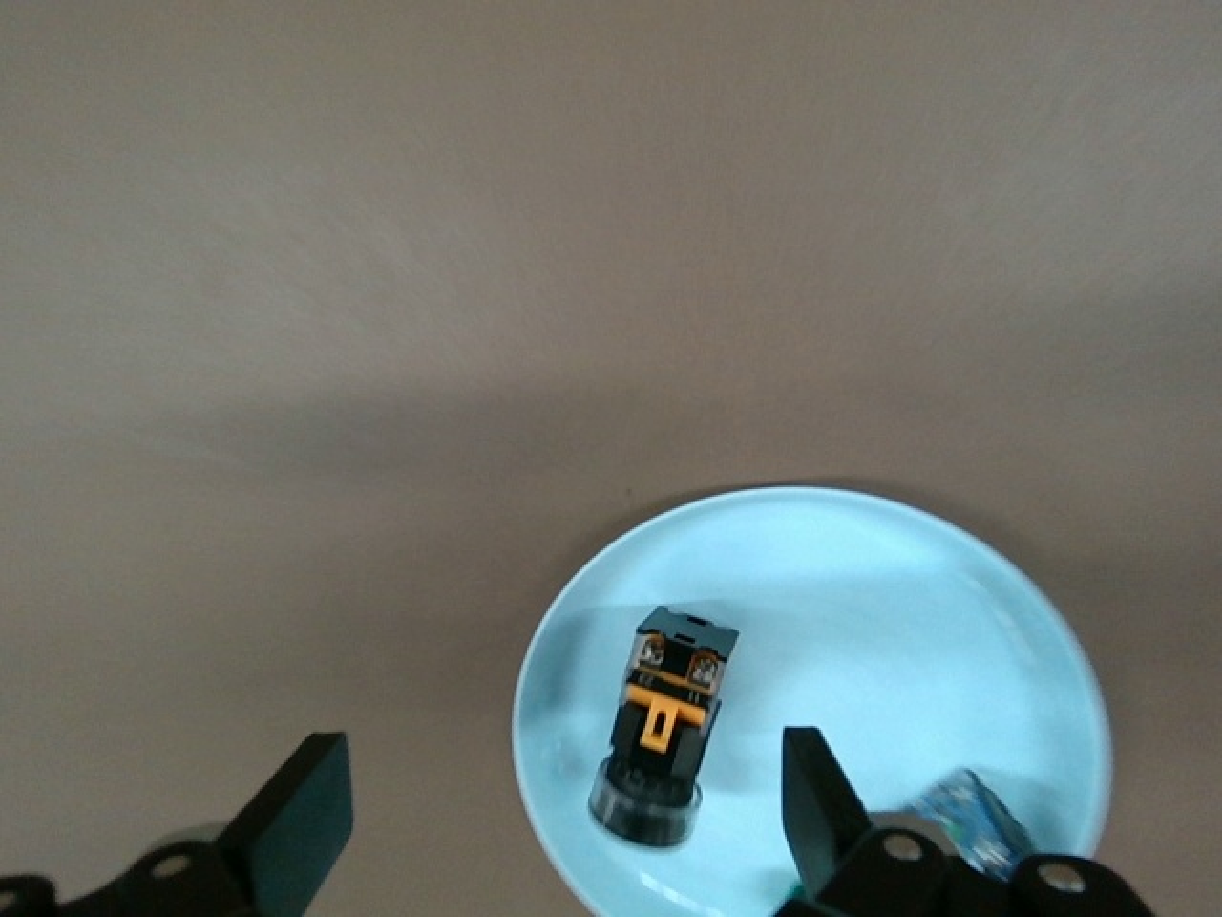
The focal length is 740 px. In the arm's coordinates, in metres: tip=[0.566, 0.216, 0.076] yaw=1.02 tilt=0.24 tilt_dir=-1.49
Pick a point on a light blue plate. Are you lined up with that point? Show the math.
Light blue plate: pixel (898, 639)
Where the gripper would land: (638, 586)
Error right in the picture ~ 0.086 m
Error up in the picture ~ -0.014 m
Picture right, in the arm's axes = (cos(yaw), sin(yaw)) = (cos(1.02), sin(1.02)) = (0.523, 0.852)
Picture up, in the arm's axes = (-sin(yaw), cos(yaw)) = (-0.852, 0.523)
Move = error right * picture right + error up * picture up = 0.086 * (0.523, 0.852) + (-0.014) * (-0.852, 0.523) = (0.057, 0.066) m
Target = tip + move = (0.566, 0.216) + (0.057, 0.066) = (0.623, 0.282) m
Length of the move = sqrt(0.057**2 + 0.066**2) = 0.087 m
Lined up (within 0.02 m)? 0.087 >= 0.02, so no
